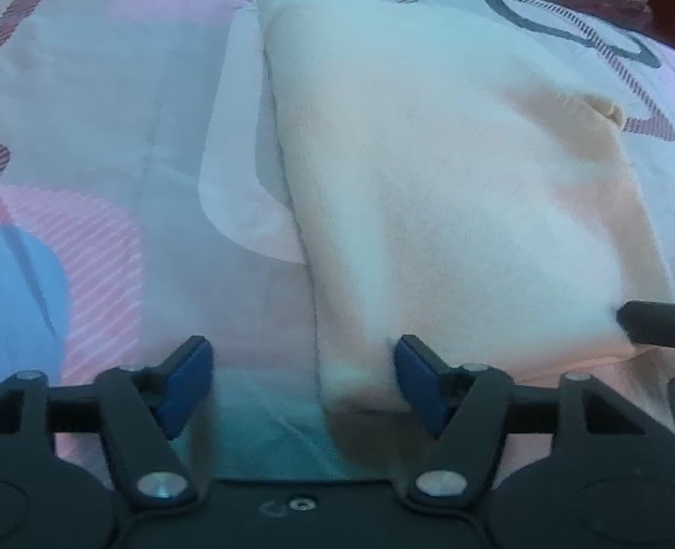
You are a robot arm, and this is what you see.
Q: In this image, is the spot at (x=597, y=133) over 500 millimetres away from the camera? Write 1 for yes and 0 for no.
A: 0
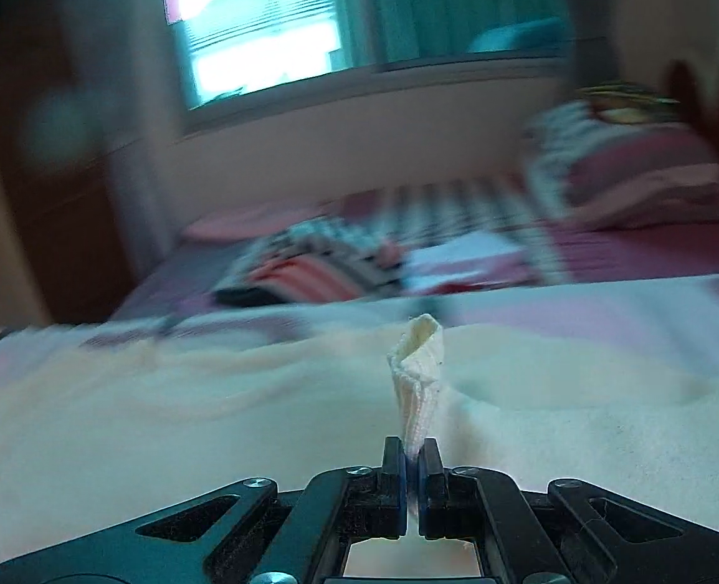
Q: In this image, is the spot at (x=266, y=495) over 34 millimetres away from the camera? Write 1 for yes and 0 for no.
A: 1
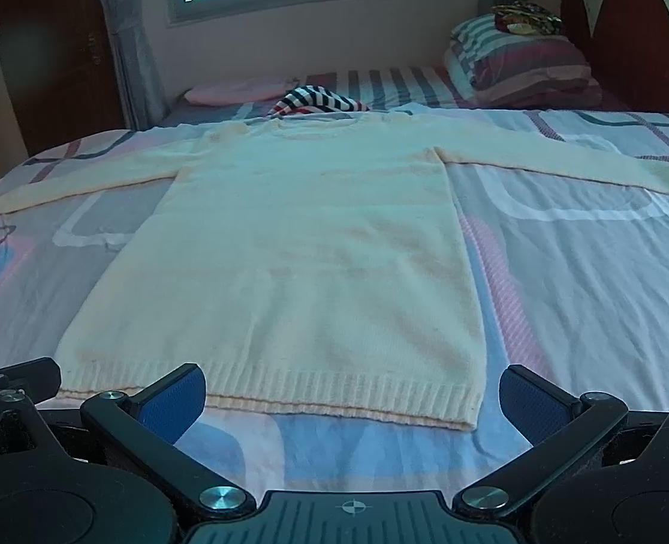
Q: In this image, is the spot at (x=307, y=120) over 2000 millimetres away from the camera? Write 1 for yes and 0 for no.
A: 0
